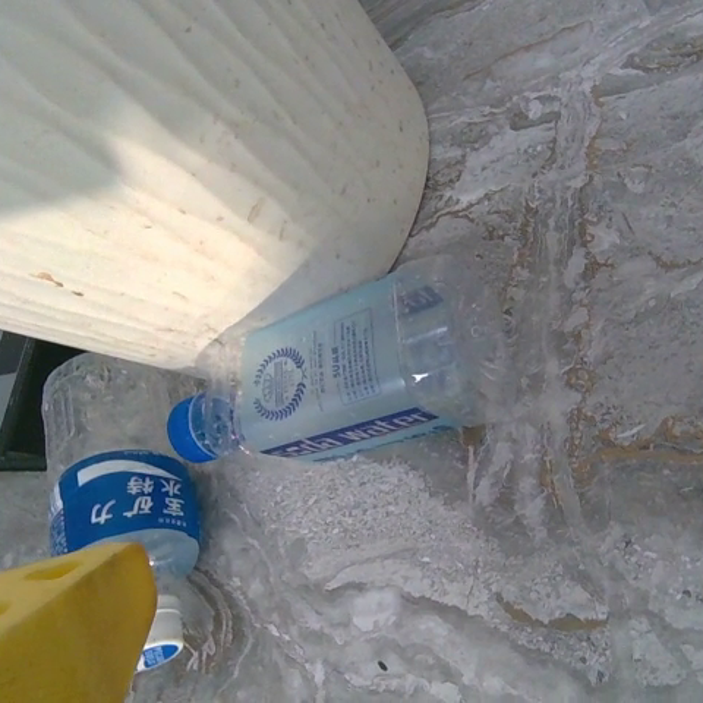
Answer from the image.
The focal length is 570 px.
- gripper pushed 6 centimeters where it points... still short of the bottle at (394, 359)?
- Yes.
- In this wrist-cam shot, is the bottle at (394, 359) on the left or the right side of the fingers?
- Going by the photo, left.
